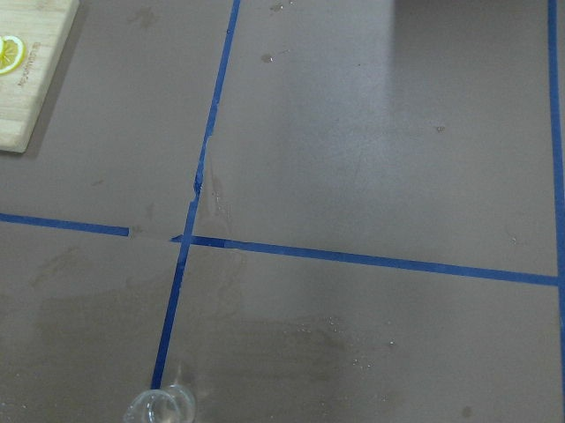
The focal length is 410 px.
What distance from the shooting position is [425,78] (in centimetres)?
49.2

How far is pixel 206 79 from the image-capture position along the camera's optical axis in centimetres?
52.5

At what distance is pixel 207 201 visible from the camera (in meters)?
0.478

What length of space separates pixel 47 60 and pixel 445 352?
0.600m

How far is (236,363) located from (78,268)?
8.48 inches

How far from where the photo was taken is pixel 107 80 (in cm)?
54.1

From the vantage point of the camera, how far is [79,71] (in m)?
0.549

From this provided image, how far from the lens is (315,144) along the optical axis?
48.3 cm

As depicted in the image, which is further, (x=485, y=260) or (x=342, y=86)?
(x=342, y=86)

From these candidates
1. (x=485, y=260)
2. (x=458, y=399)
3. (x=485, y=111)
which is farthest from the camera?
(x=485, y=111)

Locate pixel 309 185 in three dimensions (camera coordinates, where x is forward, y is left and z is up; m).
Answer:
(0.470, -0.030, 0.028)

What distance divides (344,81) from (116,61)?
0.307 metres

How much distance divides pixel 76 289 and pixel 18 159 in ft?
0.637

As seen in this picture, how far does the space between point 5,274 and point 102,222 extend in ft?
0.423

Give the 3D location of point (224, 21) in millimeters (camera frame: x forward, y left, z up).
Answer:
(548, 79, 254)

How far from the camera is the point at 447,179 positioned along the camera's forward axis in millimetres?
455

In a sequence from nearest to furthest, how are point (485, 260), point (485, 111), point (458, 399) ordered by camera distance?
point (458, 399)
point (485, 260)
point (485, 111)

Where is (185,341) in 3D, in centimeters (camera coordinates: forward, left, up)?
(43.6, 10.4, -14.1)

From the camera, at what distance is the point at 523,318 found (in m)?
0.407

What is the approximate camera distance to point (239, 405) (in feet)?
1.353

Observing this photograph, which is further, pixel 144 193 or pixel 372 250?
pixel 144 193

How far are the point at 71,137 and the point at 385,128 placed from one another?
0.394 meters

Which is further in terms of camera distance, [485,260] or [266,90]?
[266,90]
